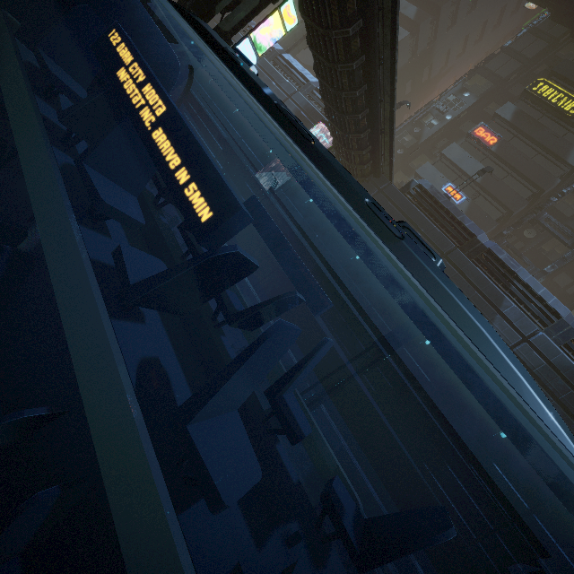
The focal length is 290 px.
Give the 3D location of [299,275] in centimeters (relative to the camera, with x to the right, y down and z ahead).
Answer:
(15, -14, 347)

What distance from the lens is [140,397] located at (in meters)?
1.69

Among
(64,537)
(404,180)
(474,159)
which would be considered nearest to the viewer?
(64,537)

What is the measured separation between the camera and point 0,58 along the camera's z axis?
8.27ft

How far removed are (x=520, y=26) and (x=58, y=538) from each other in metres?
70.4

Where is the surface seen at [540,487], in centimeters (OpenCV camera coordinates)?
(1195, 945, 1353)

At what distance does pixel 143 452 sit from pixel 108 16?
18.3ft

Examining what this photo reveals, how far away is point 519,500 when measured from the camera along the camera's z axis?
44.3 ft

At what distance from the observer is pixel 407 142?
31.6m

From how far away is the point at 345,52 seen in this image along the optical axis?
11523 millimetres

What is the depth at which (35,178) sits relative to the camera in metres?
1.89

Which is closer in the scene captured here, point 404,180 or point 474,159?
point 474,159

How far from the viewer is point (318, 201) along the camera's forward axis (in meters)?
2.51

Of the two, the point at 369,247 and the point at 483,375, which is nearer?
the point at 483,375

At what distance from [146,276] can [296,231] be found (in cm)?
1921

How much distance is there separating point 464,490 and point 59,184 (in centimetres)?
1933

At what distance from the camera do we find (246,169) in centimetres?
2345

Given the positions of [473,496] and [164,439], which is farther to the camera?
[473,496]

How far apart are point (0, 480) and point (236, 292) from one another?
8.76 ft

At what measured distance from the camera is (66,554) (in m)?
2.46

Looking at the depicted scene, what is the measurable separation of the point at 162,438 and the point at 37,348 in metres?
2.77

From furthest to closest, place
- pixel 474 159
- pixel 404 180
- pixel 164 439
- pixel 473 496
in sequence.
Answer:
pixel 404 180, pixel 474 159, pixel 473 496, pixel 164 439

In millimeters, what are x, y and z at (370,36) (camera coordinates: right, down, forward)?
(3230, -9656, 11055)
